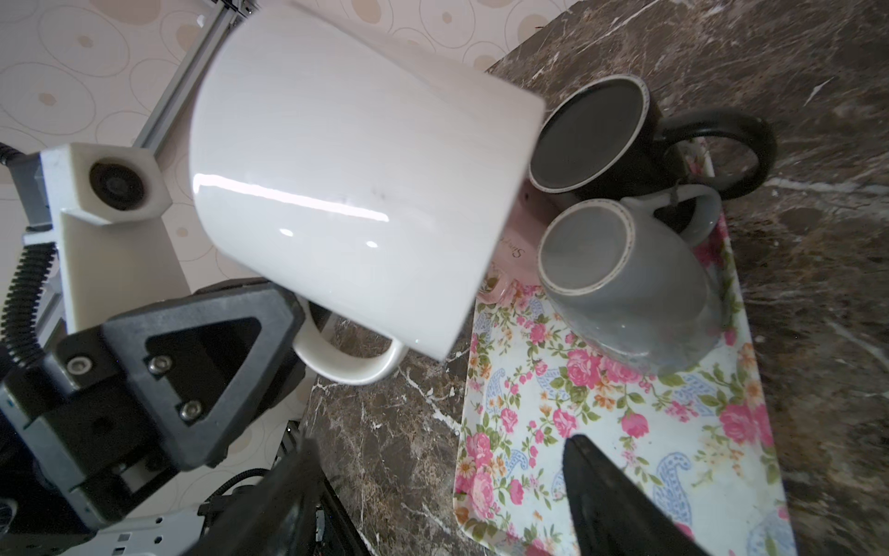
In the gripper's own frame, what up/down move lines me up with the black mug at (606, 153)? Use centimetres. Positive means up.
6.6
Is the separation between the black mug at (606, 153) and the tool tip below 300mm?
yes
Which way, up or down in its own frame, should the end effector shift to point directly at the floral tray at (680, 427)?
down
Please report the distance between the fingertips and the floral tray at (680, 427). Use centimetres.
17.2
